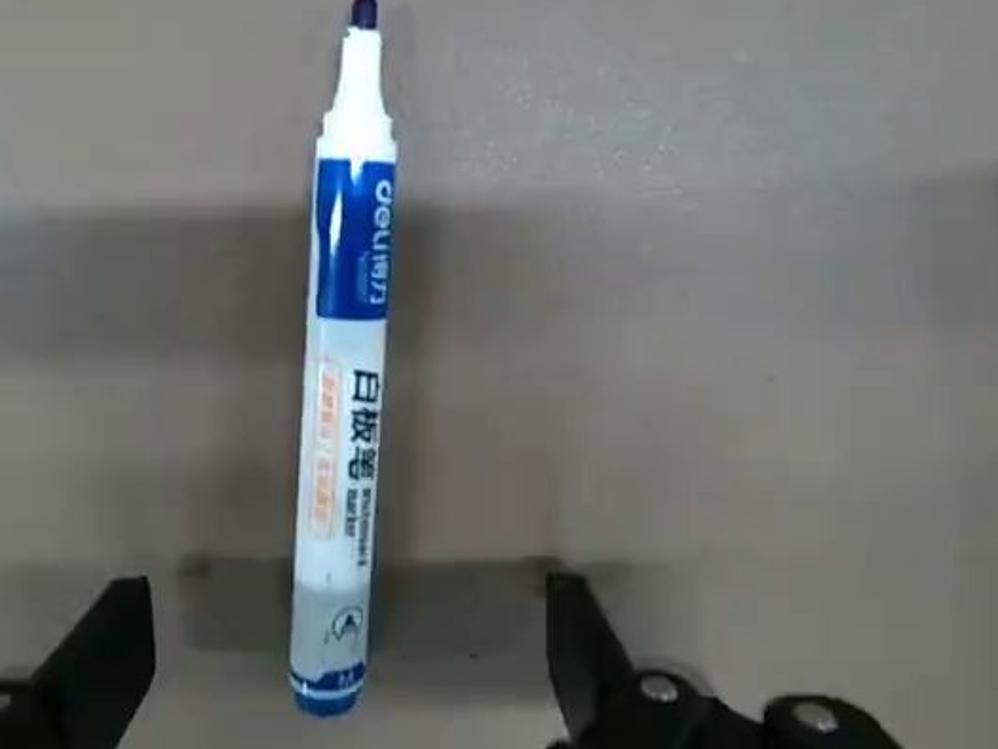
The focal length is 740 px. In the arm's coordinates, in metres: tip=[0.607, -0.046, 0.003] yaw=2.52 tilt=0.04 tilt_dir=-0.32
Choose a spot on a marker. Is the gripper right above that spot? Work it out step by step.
Marker: at (358, 153)
Spot straight below the gripper: (355, 586)
Gap right in the picture: about 0.005 m
Gap up in the picture: about 0.088 m
Picture right, in the arm's axes = (cos(yaw), sin(yaw)) = (cos(2.52), sin(2.52)) = (-0.813, 0.582)
Picture up, in the arm's axes = (-sin(yaw), cos(yaw)) = (-0.582, -0.813)
Move = gap right * picture right + gap up * picture up = 0.005 * (-0.813, 0.582) + 0.088 * (-0.582, -0.813) = (-0.055, -0.069) m
New position = tip + move = (0.607, -0.046) + (-0.055, -0.069) = (0.552, -0.115) m
Length of the move = sqrt((-0.055)^2 + (-0.069)^2) = 0.088 m
Lined up (within 0.02 m)? 0.088 >= 0.02, so no
